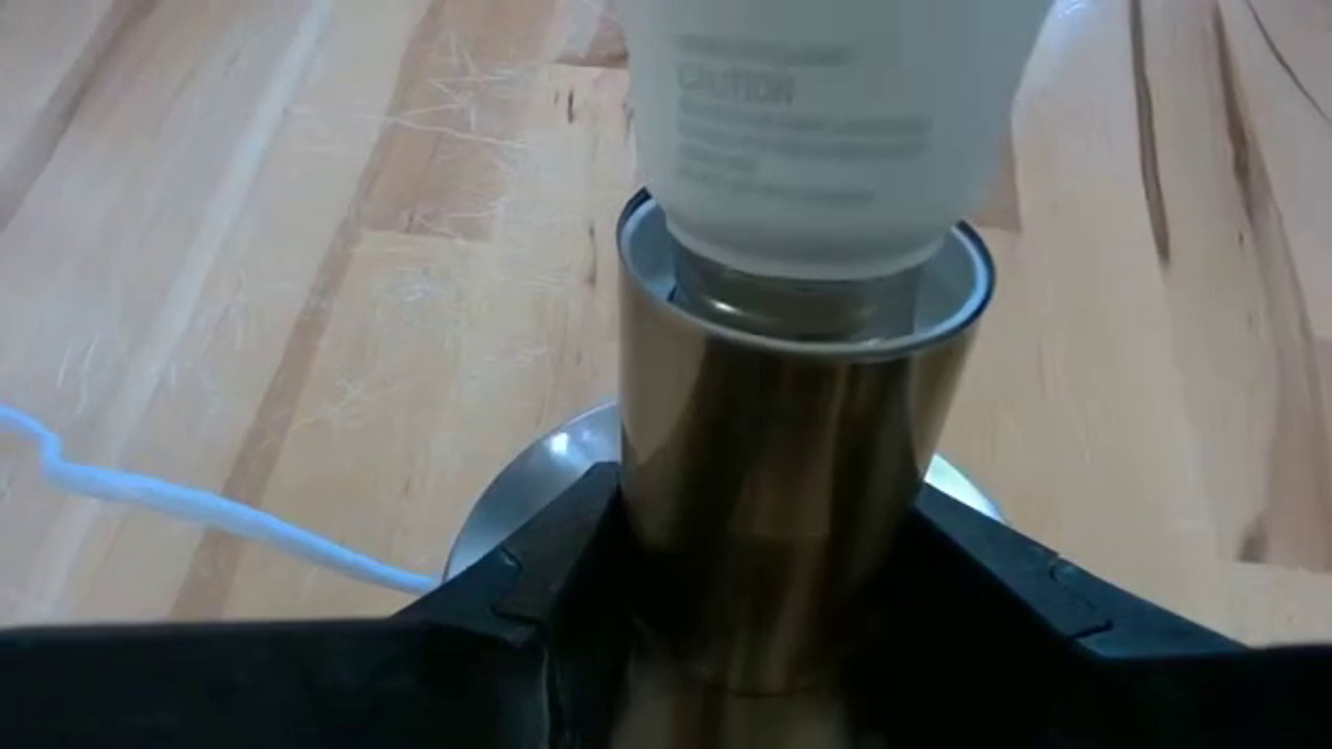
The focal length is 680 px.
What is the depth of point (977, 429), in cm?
19.5
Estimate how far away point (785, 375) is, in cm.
6.1
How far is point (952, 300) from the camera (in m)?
0.06
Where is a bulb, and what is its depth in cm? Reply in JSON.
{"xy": [821, 105], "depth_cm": 4.8}
